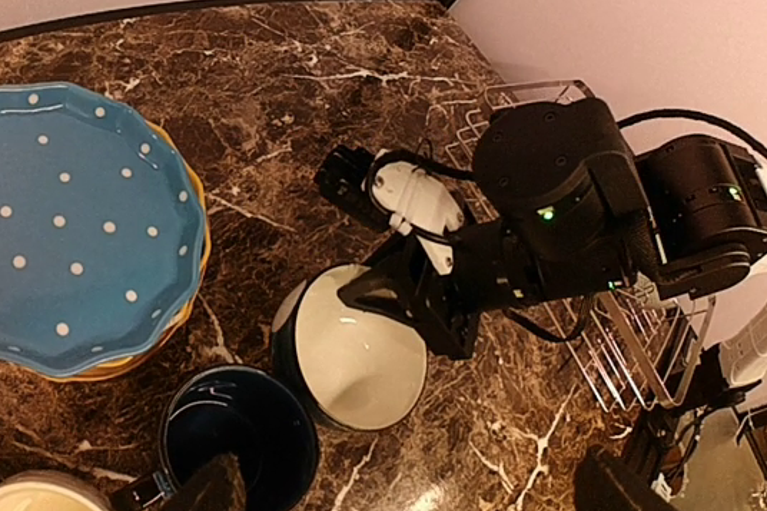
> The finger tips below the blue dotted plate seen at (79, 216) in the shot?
yes
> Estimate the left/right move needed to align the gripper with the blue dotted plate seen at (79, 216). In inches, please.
left 8
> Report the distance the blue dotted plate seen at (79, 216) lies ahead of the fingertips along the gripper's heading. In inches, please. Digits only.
7
